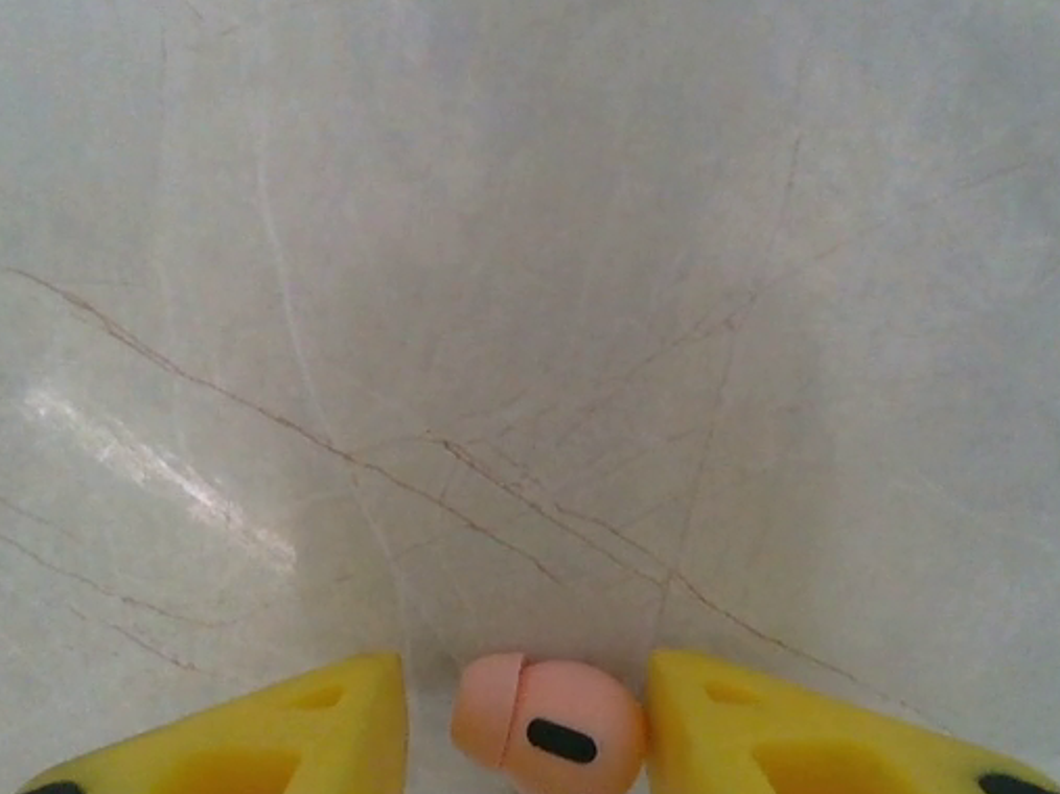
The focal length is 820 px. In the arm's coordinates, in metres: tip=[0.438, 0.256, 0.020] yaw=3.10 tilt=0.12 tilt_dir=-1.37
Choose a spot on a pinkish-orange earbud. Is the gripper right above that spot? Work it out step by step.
Pinkish-orange earbud: at (550, 732)
Spot straight below the gripper: (521, 694)
Gap right in the image ≈ 0.003 m
Gap up in the image ≈ 0.002 m
Image right, in the arm's axes = (cos(yaw), sin(yaw)) = (cos(3.10), sin(3.10)) = (-0.999, 0.042)
Image up, in the arm's axes = (-sin(yaw), cos(yaw)) = (-0.042, -0.999)
Move = gap right * image right + gap up * image up = 0.003 * (-0.999, 0.042) + 0.002 * (-0.042, -0.999) = (-0.003, -0.002) m
New position = tip + move = (0.438, 0.256) + (-0.003, -0.002) = (0.435, 0.254) m
Distance to move = sqrt((-0.003)^2 + (-0.002)^2) = 0.004 m
Lined up (within 0.02 m)? 0.004 < 0.02, so yes
